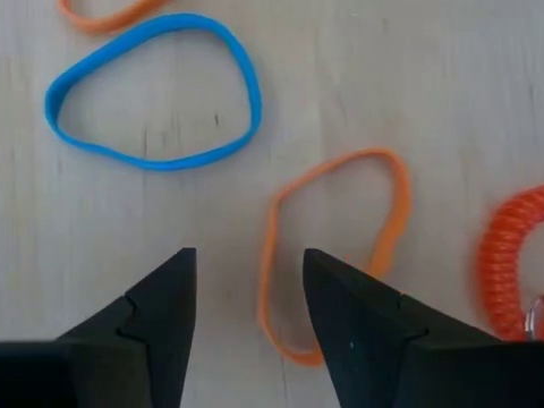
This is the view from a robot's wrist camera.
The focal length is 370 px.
L/R of the orange coil located at (540, 261) w.r.t. gripper = right
gripper approach offset of the orange coil located at (540, 261) = 0.01 meters
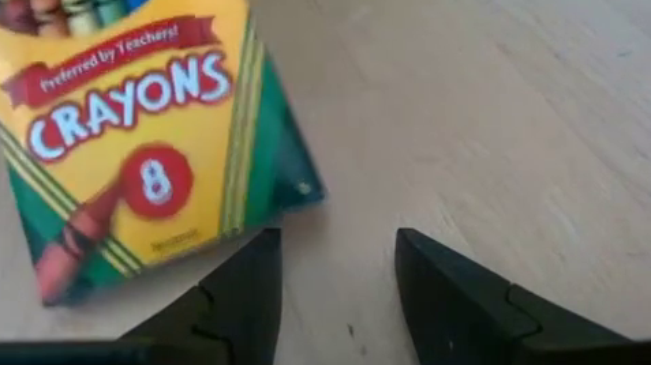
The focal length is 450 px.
L/R of the yellow-and-green crayon box located at (113, 108) w.r.t. gripper = left
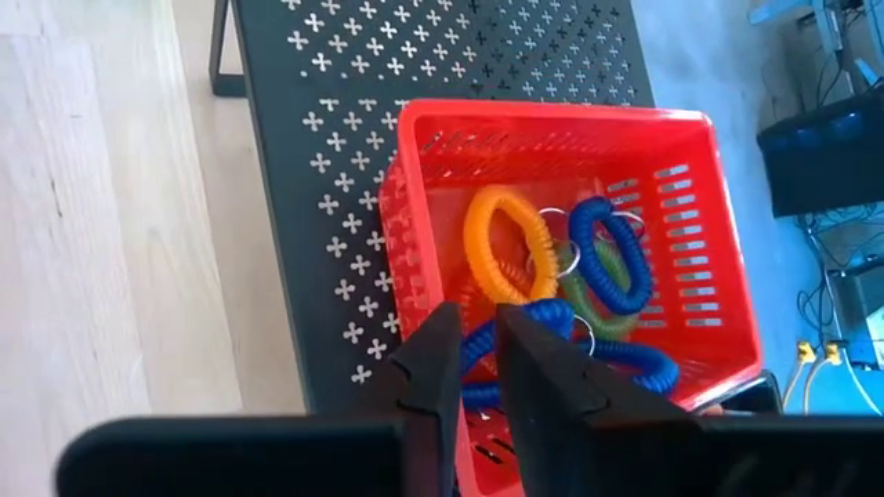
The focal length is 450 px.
L/R of the red basket located at (580, 262) w.r.t. gripper = right
